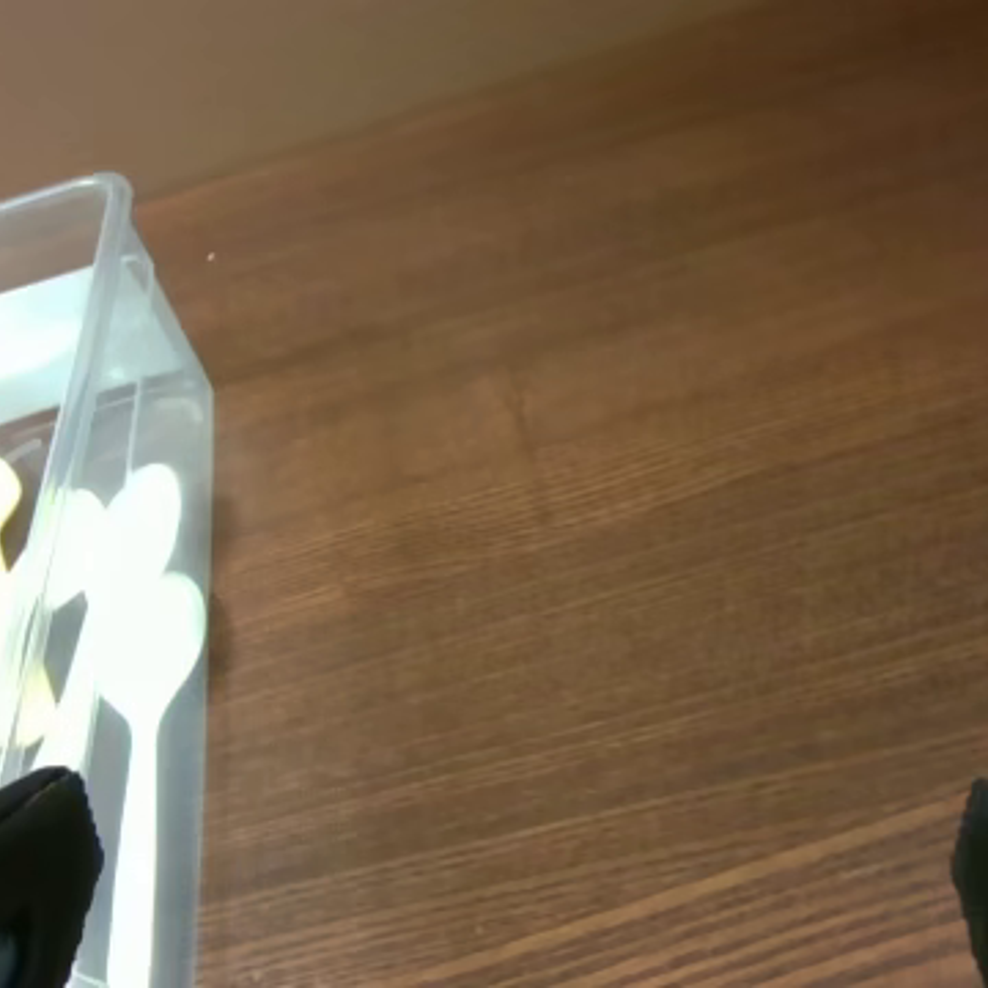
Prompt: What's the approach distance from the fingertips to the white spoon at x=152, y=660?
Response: approx. 0.164 meters

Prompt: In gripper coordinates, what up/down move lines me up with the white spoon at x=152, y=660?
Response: down 0.096 meters

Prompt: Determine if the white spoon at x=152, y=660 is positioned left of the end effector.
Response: yes

